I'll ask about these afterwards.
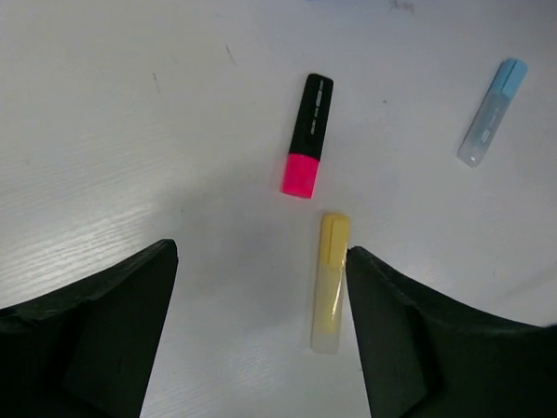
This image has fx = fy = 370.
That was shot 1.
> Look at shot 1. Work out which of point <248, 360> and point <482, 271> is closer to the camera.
Point <248, 360>.
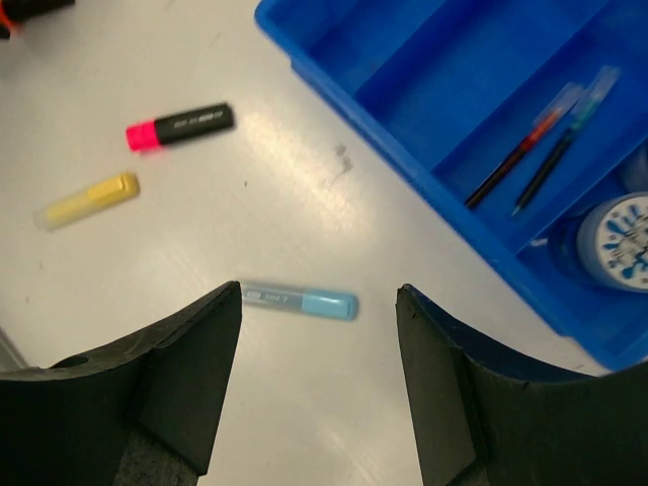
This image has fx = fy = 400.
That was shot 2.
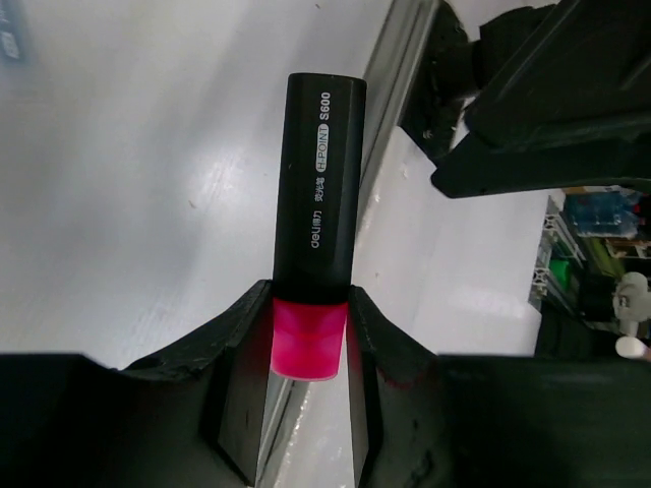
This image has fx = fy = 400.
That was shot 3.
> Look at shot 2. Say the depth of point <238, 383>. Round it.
37 centimetres from the camera.
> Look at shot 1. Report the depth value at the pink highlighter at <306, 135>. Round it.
Around 30 centimetres.
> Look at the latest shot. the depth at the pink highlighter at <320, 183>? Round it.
Estimated at 13 centimetres.
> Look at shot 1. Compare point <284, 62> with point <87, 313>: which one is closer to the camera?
I'd say point <87, 313>.
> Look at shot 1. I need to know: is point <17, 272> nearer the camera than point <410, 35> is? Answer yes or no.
Yes
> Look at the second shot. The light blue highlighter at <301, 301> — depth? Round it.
The depth is 35 centimetres.
